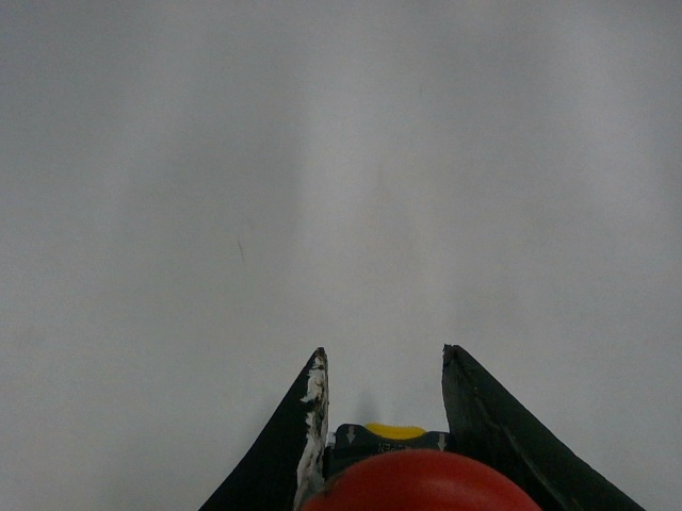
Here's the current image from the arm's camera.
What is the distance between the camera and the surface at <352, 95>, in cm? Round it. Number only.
20
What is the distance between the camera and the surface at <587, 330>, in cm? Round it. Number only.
16
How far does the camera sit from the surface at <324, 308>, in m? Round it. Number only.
0.15
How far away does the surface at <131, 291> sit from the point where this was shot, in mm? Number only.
155
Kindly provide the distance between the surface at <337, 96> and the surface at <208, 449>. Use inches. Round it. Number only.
6
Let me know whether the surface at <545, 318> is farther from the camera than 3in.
Yes
